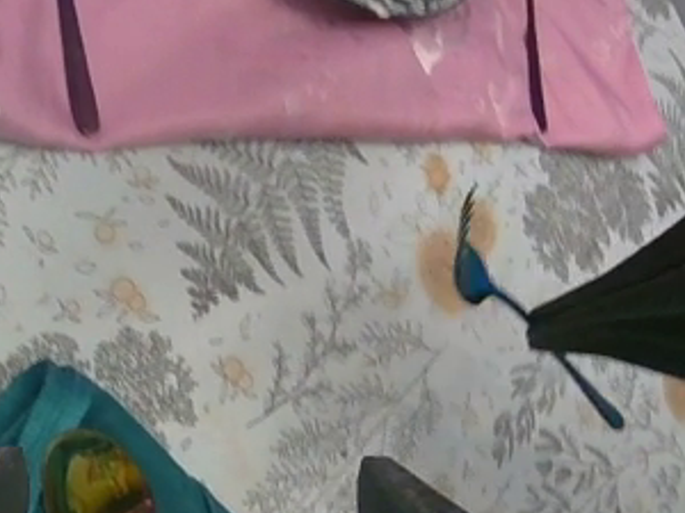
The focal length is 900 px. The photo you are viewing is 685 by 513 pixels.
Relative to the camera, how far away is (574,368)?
53.7cm

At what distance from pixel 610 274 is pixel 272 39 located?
188 mm

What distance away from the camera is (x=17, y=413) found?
0.978 ft

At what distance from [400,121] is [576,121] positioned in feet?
0.55

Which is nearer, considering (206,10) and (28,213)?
(28,213)

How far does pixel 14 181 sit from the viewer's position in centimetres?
33.5

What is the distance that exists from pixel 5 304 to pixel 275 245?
0.443 ft

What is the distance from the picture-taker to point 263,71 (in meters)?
0.42

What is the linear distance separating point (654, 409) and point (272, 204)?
1.004 ft

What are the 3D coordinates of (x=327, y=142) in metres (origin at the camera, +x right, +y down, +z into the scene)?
(-0.009, -0.055, 0.455)

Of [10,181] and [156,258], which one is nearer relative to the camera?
[10,181]

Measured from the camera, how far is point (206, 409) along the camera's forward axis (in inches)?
14.38

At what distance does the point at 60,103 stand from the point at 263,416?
0.509ft

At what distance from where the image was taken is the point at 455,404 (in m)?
0.47

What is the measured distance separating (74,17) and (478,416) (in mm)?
278

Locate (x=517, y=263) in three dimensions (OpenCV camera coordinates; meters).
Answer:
(0.097, 0.005, 0.532)

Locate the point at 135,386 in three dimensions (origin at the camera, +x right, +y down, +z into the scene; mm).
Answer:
(-82, 51, 346)

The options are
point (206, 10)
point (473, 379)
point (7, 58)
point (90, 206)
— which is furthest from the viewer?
point (473, 379)

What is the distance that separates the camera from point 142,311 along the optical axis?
1.174 feet

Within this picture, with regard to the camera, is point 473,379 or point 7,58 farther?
point 473,379

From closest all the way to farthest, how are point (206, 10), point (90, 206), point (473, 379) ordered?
1. point (90, 206)
2. point (206, 10)
3. point (473, 379)

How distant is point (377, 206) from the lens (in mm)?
467

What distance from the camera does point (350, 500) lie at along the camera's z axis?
0.40m
